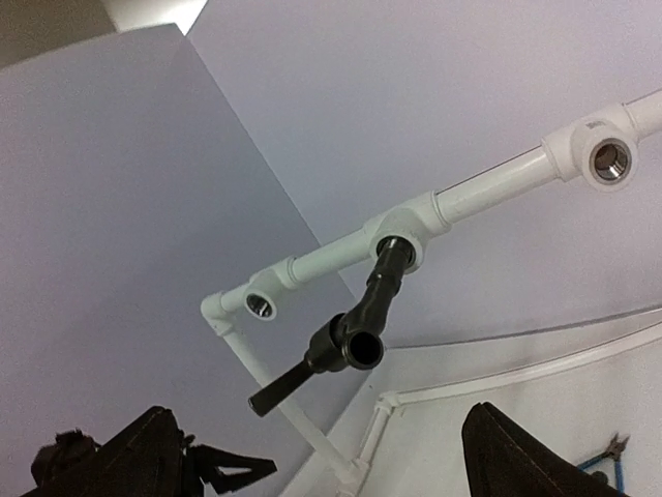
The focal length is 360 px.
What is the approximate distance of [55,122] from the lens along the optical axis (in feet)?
1.568

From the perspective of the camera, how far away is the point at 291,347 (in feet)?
2.303

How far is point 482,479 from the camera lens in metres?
0.081

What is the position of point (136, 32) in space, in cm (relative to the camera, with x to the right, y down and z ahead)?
(-41.9, -48.4, 61.7)

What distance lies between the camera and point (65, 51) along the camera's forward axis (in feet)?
1.641

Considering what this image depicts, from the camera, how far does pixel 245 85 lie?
27.29 inches

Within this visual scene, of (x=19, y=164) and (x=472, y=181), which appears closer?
(x=472, y=181)

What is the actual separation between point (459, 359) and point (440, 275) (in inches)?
6.91

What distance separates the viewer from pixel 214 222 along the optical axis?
2.160ft

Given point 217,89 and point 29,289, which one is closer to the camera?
point 29,289

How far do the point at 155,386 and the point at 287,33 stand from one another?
66.1 cm

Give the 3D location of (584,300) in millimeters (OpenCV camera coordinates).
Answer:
(463, 91, 508)

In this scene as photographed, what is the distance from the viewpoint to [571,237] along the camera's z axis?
1.568ft

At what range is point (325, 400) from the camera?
2.347 feet

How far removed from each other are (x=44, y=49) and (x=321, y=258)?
1209 mm

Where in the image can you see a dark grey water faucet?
(357,322)

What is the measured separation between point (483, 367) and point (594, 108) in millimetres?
477

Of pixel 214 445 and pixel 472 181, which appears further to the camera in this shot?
pixel 214 445
